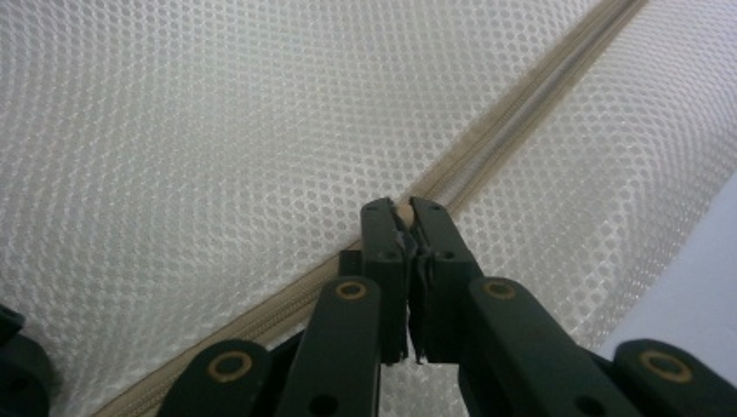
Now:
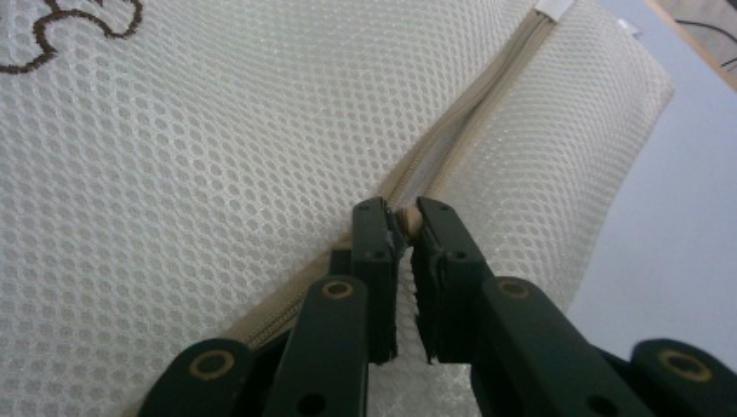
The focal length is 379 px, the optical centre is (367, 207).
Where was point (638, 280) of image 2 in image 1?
out of view
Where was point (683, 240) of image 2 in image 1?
out of view
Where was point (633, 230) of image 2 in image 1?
out of view
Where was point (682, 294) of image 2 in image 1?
out of view
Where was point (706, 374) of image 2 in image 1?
on the gripper
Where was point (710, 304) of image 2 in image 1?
out of view
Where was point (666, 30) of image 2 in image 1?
out of view
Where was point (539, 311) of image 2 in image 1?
on the gripper
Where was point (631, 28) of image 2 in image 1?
out of view
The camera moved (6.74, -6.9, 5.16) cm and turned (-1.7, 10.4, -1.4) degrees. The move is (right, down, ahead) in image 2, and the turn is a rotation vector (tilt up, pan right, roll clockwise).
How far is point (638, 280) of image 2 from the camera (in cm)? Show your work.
Match in image 1: out of view, so can't triangulate
Depth by eye ≈ 15.1 cm
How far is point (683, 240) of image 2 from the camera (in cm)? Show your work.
Match in image 1: out of view, so can't triangulate
Depth by eye ≈ 16.6 cm
